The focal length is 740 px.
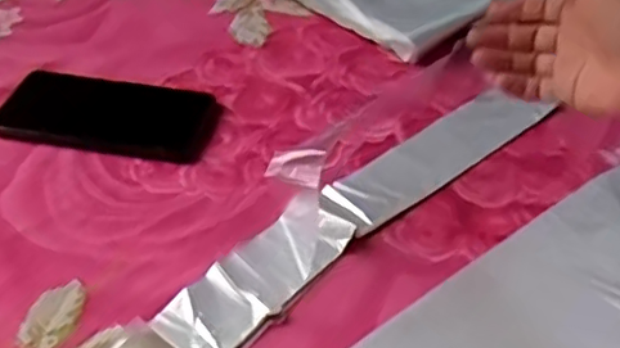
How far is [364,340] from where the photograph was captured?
1.390 feet

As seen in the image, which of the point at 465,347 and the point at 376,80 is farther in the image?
the point at 376,80

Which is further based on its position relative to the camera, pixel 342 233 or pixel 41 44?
pixel 41 44

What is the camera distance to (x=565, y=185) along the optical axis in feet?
1.713

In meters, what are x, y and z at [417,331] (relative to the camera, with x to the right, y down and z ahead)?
(0.063, 0.093, 0.431)

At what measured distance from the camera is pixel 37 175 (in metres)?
0.525

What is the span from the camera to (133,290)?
0.453 m

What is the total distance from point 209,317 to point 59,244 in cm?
12.1

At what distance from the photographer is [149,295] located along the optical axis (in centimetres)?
45.0

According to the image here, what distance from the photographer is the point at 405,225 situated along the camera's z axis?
0.493 metres

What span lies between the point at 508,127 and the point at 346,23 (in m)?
0.186

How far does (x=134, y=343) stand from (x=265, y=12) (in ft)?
1.291

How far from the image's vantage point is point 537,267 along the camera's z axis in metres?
0.458

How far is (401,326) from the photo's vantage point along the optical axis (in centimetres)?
43.3

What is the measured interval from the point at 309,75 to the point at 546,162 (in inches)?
8.06

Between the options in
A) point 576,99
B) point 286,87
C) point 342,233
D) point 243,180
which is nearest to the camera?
point 576,99

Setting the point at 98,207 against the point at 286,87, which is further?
the point at 286,87

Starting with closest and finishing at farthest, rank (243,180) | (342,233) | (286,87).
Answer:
1. (342,233)
2. (243,180)
3. (286,87)

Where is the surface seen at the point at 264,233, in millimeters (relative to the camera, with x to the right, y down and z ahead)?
(-30, 39, 481)

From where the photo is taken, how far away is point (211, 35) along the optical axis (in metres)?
0.662

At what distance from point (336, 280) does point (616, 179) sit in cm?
21.6

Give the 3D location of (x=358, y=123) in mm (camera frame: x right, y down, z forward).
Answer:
(37, -39, 567)

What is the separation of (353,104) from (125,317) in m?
0.252
